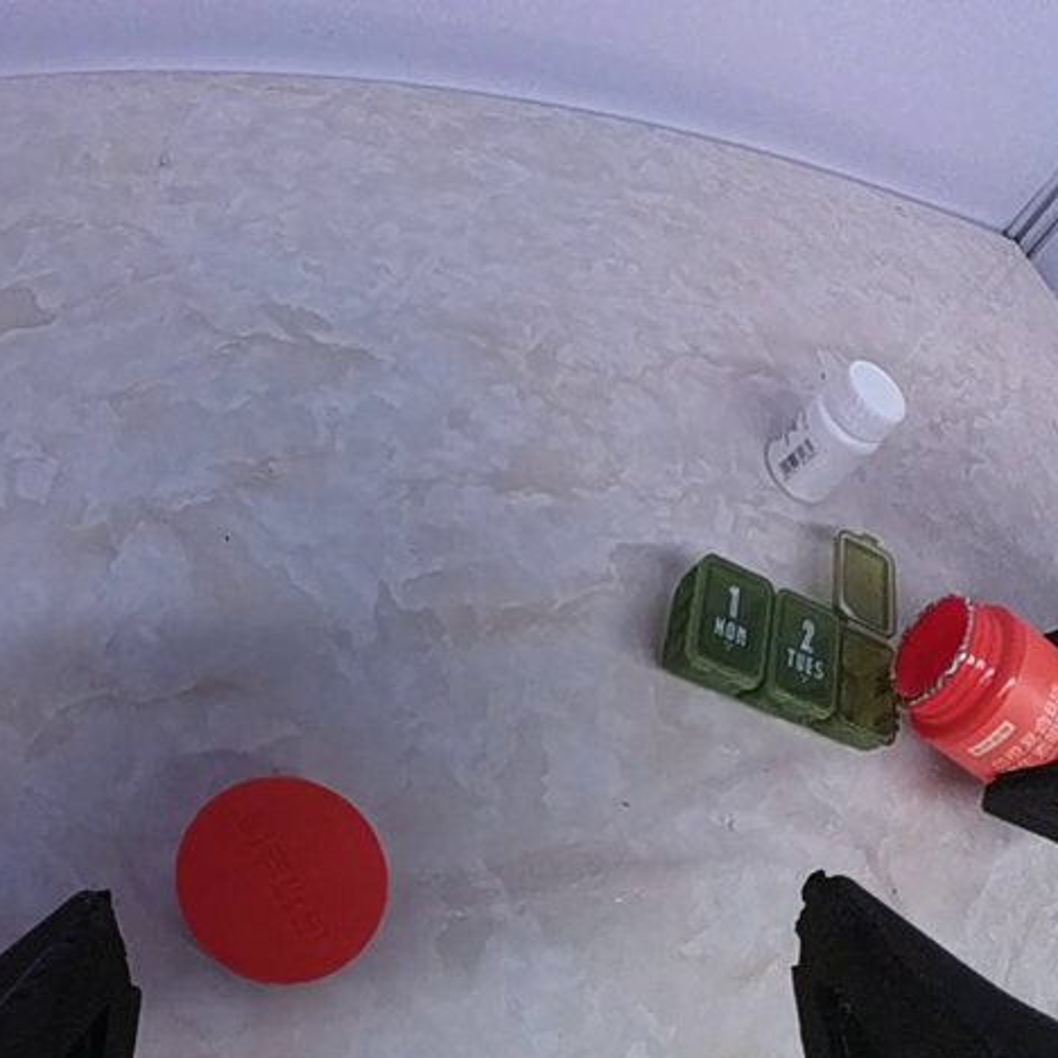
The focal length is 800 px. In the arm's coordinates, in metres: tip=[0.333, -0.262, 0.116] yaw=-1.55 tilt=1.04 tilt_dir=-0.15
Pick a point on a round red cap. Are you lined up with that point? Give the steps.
Round red cap: pixel (281, 876)
Going straight down, the gripper lands at: (357, 963)
Gap right in the image ≈ -0.019 m
Gap up in the image ≈ 0.020 m
Image right, in the arm's axes = (cos(yaw), sin(yaw)) = (cos(-1.55), sin(-1.55)) = (0.021, -1.000)
Image up, in the arm's axes = (-sin(yaw), cos(yaw)) = (1.000, 0.021)
Move = gap right × image right + gap up × image up = -0.019 × (0.021, -1.000) + 0.020 × (1.000, 0.021) = (0.020, 0.019) m
Target = tip + move = (0.333, -0.262) + (0.020, 0.019) = (0.353, -0.243) m
Distance to move = √(0.020² + 0.019²) = 0.028 m
Lined up (within 0.02 m)? 0.028 ≥ 0.02, so no
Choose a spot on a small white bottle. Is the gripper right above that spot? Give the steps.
Small white bottle: pixel (860, 405)
Going straight down, the gripper lands at: (357, 963)
Gap right in the image ≈ 0.172 m
Gap up in the image ≈ 0.174 m
Image right, in the arm's axes = (cos(yaw), sin(yaw)) = (cos(-1.55), sin(-1.55)) = (0.021, -1.000)
Image up, in the arm's axes = (-sin(yaw), cos(yaw)) = (1.000, 0.021)
Move = gap right × image right + gap up × image up = 0.172 × (0.021, -1.000) + 0.174 × (1.000, 0.021) = (0.178, -0.168) m
Target = tip + move = (0.333, -0.262) + (0.178, -0.168) = (0.511, -0.430) m
Distance to move = √(0.178² + (-0.168)²) = 0.245 m
Lined up (within 0.02 m)? 0.245 ≥ 0.02, so no
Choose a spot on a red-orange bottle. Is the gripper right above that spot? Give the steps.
Red-orange bottle: pixel (995, 699)
Going straight down, the gripper lands at: (357, 963)
Gap right in the image ≈ 0.186 m
Gap up in the image ≈ 0.057 m
Image right, in the arm's axes = (cos(yaw), sin(yaw)) = (cos(-1.55), sin(-1.55)) = (0.021, -1.000)
Image up, in the arm's axes = (-sin(yaw), cos(yaw)) = (1.000, 0.021)
Move = gap right × image right + gap up × image up = 0.186 × (0.021, -1.000) + 0.057 × (1.000, 0.021) = (0.061, -0.185) m
Target = tip + move = (0.333, -0.262) + (0.061, -0.185) = (0.394, -0.447) m
Distance to move = √(0.061² + (-0.185)²) = 0.195 m
Lined up (within 0.02 m)? 0.195 ≥ 0.02, so no
